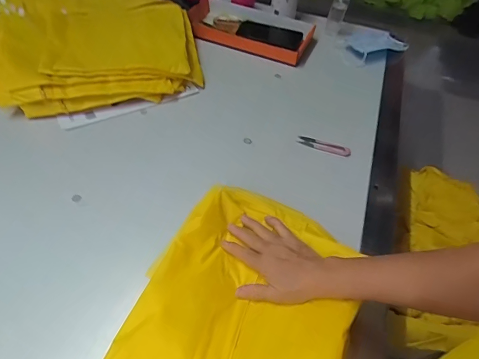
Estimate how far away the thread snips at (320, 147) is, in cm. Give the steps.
Endpoints: (297, 139), (351, 153)
Actual size: about 10.7 cm
Size in pixels = sqrt((351 - 297)^2 + (153 - 139)^2) = 56 px
Focal length: about 360 px
Distance from the camera = focal length * actual size / size in pixels = 360 * 10.7 / 56 = 68.8 cm
